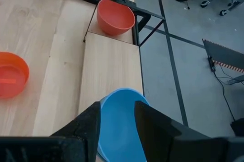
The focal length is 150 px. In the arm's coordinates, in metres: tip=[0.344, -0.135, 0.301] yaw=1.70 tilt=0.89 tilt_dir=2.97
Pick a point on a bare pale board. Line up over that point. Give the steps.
Bare pale board: pixel (111, 67)
Spot straight below the gripper: (65, 142)
Error right in the image ≈ 0.110 m
Error up in the image ≈ 0.218 m
Image right, in the arm's axes = (cos(yaw), sin(yaw)) = (cos(1.70), sin(1.70)) = (-0.129, 0.992)
Image up, in the arm's axes = (-sin(yaw), cos(yaw)) = (-0.992, -0.129)
Move = error right · image right + error up · image up = 0.110 · (-0.129, 0.992) + 0.218 · (-0.992, -0.129) = (-0.230, 0.081) m
New position = tip + move = (0.344, -0.135) + (-0.230, 0.081) = (0.114, -0.054) m
Length of the move = √((-0.230)² + 0.081²) = 0.244 m
Lined up already (within 0.02 m)? 0.244 ≥ 0.02, so no
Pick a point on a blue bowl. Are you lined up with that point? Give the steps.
Blue bowl: pixel (122, 117)
Spot straight below the gripper: (65, 142)
Error right in the image ≈ 0.120 m
Error up in the image ≈ 0.053 m
Image right, in the arm's axes = (cos(yaw), sin(yaw)) = (cos(1.70), sin(1.70)) = (-0.129, 0.992)
Image up, in the arm's axes = (-sin(yaw), cos(yaw)) = (-0.992, -0.129)
Move = error right · image right + error up · image up = 0.120 · (-0.129, 0.992) + 0.053 · (-0.992, -0.129) = (-0.068, 0.112) m
New position = tip + move = (0.344, -0.135) + (-0.068, 0.112) = (0.276, -0.023) m
Length of the move = √((-0.068)² + 0.112²) = 0.131 m
Lined up (within 0.02 m)? 0.131 ≥ 0.02, so no
